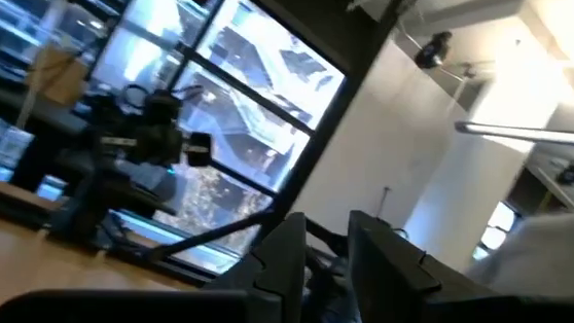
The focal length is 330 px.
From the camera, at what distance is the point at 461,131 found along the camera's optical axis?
133.85 inches

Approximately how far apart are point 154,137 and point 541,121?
344.0cm

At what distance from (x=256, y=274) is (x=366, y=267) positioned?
0.114ft

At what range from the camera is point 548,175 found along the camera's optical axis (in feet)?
13.156

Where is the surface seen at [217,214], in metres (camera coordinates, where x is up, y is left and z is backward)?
(-0.560, 0.730, -3.519)

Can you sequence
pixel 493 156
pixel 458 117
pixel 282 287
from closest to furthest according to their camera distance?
pixel 282 287 < pixel 493 156 < pixel 458 117

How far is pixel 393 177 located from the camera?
3.778 metres

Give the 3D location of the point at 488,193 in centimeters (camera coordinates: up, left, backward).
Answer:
(-31.1, -193.1, -311.1)

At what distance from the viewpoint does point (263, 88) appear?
3.429m

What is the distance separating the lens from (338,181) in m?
3.617

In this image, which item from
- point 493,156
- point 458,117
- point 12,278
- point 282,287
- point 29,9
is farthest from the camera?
point 458,117

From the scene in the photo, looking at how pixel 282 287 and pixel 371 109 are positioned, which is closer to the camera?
pixel 282 287

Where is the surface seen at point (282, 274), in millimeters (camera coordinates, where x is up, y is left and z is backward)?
(-22, 1, -64)

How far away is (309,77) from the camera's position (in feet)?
11.562

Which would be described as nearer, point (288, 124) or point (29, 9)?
point (29, 9)

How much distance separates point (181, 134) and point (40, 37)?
2941 millimetres

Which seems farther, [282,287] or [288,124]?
[288,124]

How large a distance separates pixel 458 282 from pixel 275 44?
352.4 centimetres

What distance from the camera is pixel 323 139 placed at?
82.0 cm

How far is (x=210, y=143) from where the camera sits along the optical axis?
63.0cm

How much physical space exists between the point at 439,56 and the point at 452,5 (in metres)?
0.460

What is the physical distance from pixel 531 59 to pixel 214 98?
2862 mm

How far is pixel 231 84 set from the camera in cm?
335.6
